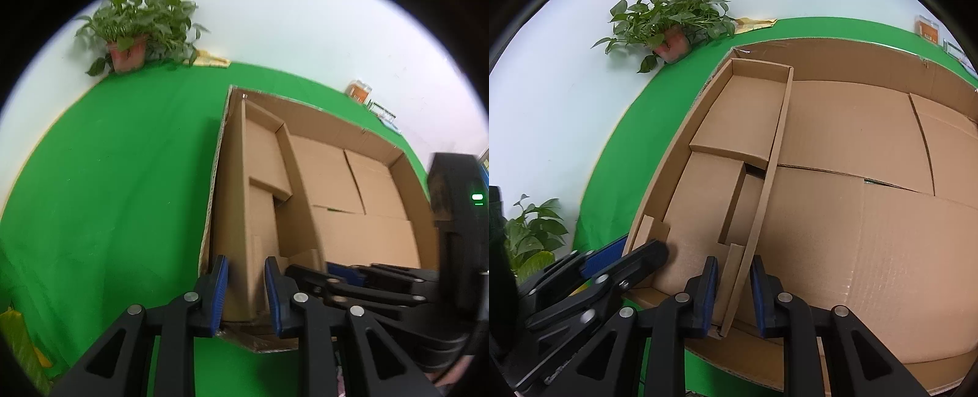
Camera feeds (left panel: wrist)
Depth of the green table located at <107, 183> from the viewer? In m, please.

I'd say 0.234 meters.

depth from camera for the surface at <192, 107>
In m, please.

That's 0.364 meters.

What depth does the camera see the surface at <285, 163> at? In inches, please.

Depth: 8.4 inches.

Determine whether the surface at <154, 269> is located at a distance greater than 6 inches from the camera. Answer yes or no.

Yes

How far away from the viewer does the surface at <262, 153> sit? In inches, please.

Roughly 8.1 inches.

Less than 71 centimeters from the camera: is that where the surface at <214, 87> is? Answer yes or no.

Yes

